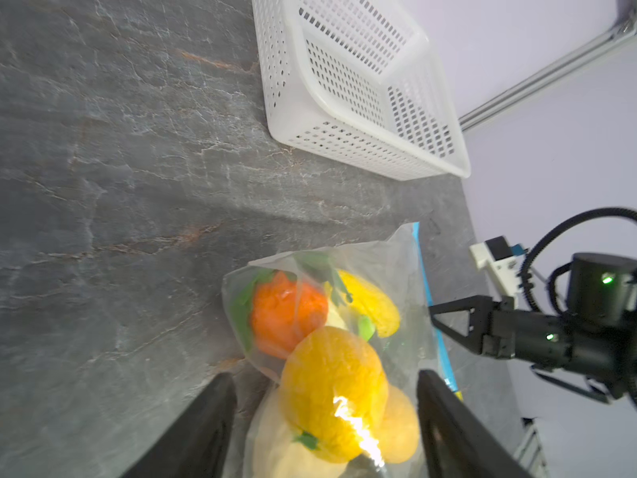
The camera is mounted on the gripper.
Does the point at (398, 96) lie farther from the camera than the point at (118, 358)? yes
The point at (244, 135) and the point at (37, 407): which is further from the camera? My answer is the point at (244, 135).
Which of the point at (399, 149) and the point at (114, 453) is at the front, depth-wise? The point at (114, 453) is closer to the camera.
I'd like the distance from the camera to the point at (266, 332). That's 179 millimetres.
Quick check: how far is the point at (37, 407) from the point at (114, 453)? I'd say 47 millimetres.
